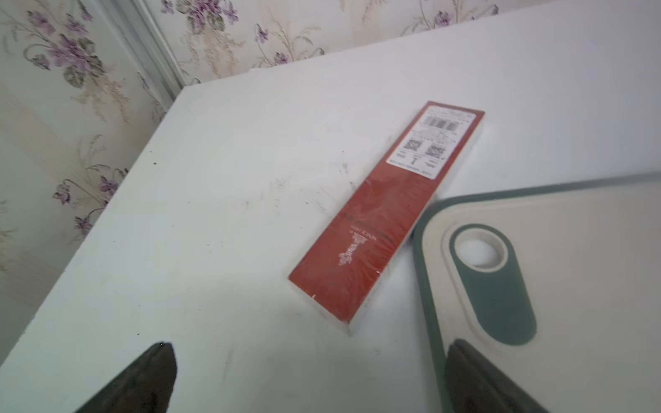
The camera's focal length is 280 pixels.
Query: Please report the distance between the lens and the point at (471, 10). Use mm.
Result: 395 mm
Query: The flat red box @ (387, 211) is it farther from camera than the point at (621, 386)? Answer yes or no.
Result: yes
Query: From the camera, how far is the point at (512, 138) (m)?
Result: 0.235 m
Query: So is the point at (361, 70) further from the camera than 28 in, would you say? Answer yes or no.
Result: no
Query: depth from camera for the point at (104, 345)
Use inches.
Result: 8.0 in
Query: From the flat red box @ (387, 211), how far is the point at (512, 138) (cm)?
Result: 12.2 cm
